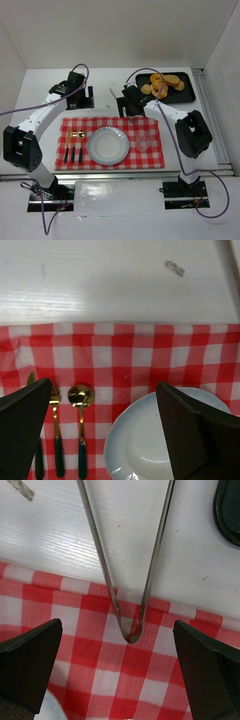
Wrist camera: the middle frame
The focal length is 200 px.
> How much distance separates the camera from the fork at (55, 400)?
Estimated at 29.0 cm.
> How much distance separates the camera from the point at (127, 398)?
Estimated at 30.5 cm.
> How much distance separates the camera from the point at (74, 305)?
Estimated at 26.4 cm.
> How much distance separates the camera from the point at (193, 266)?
Estimated at 27.3 cm.
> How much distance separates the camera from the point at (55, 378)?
Estimated at 27.9 cm.
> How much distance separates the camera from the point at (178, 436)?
Estimated at 10.7 cm.
